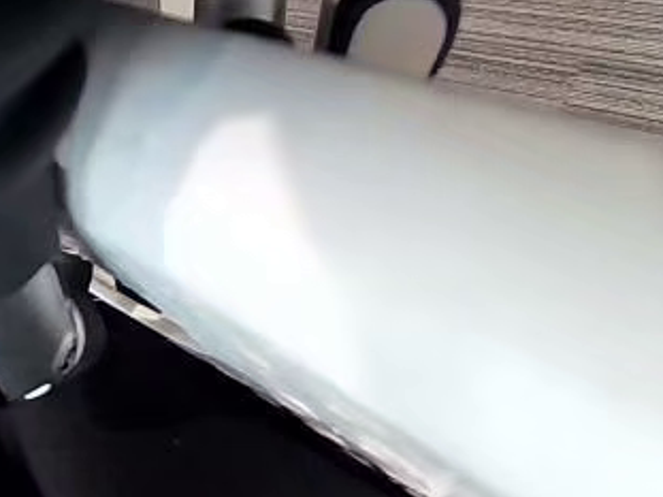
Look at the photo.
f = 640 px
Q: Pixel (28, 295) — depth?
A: approximately 9.7 cm
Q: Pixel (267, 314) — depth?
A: approximately 6.7 cm
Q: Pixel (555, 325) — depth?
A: approximately 5.8 cm
